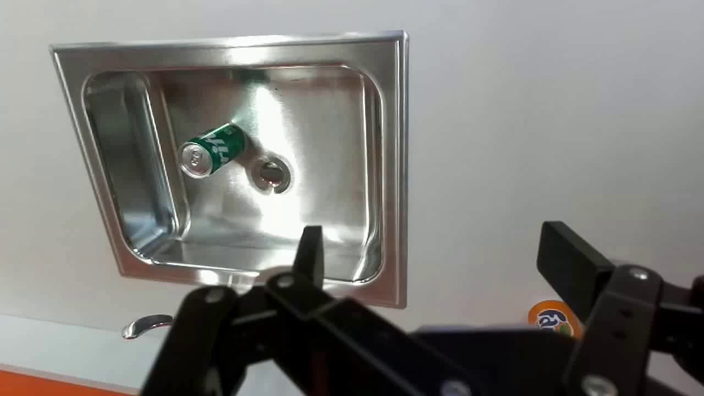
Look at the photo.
- What depth would a depth sensor at the camera report for the sink at column 394, row 181?
- ~19.8 inches.
- does the spot at column 629, row 358 exceed 1.4 inches in distance from the camera
- Yes.
- How much greater is the camera distance to the spot at column 110, row 268 than to the spot at column 409, row 204?
- ~7.2 inches.
